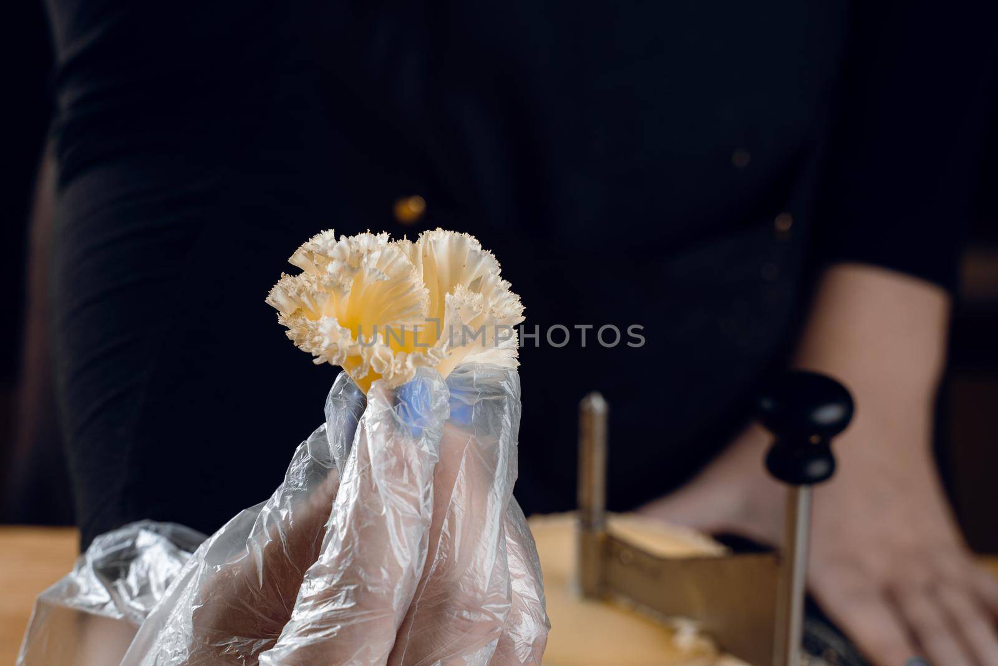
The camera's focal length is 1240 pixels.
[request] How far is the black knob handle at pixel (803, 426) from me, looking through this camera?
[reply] Depth: 37.4 cm.
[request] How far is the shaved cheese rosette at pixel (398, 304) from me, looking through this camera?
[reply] Depth: 27.8 cm.
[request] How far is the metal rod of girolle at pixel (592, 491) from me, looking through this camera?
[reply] Depth: 46.8 cm.
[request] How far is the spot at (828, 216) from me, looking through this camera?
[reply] Depth: 63.5 cm.
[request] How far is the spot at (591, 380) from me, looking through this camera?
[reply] Depth: 60.2 cm.
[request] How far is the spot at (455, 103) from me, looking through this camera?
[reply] Depth: 55.4 cm.
